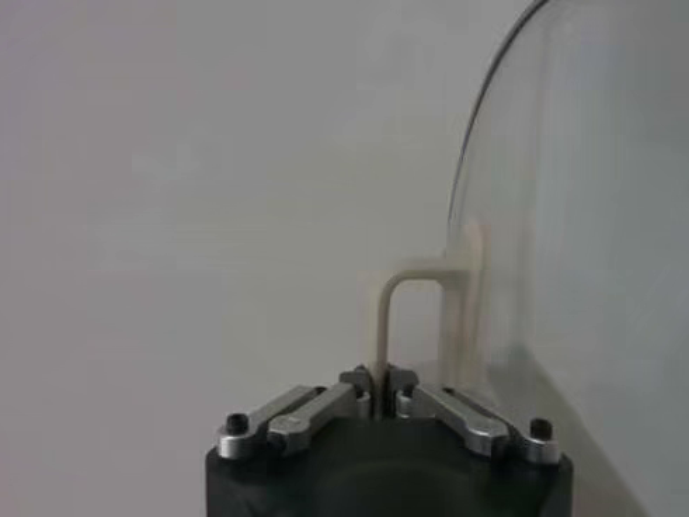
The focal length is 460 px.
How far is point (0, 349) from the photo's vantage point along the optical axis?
515mm

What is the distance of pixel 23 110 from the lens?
489mm

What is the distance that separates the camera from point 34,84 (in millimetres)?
486

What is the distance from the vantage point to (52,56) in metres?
0.483
